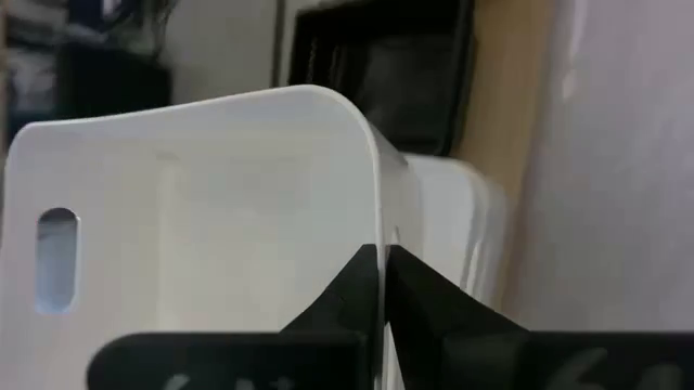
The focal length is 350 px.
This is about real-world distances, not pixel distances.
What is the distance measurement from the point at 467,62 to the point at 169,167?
0.234 m

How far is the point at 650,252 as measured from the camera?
0.943ft

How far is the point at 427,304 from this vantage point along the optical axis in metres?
0.068

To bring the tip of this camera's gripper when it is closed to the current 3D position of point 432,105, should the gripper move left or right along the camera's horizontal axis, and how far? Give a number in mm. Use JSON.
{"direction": "right", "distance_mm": 68}

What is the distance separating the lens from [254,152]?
18.0cm

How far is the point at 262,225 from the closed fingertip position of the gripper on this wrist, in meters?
0.094

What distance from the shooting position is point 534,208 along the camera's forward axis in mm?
339

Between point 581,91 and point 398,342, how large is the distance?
32.5 centimetres

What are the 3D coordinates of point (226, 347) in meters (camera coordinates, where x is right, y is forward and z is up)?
(-0.012, 0.035, -0.015)

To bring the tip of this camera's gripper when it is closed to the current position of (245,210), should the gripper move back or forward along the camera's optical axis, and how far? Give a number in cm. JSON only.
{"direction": "forward", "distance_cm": 7.7}

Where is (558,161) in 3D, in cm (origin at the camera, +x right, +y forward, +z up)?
(19.4, 32.5, 3.4)

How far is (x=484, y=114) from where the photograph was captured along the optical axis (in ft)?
1.058

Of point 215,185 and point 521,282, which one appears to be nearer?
point 215,185

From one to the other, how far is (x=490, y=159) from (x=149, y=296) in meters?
0.287

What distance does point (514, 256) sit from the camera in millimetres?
352

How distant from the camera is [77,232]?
0.621 ft

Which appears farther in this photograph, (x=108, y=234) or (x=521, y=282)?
(x=521, y=282)

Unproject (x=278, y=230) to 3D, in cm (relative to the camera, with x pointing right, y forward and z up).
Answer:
(-3.7, 18.2, -1.6)

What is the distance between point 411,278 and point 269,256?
0.118 metres

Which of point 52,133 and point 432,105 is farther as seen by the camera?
point 432,105

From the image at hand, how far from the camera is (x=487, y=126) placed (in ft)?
1.053

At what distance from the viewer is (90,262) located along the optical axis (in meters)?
0.192

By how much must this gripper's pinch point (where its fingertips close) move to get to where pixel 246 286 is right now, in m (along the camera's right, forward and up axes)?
(-0.066, 0.079, -0.028)

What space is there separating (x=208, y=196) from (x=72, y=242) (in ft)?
0.256

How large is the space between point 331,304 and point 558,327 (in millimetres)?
348
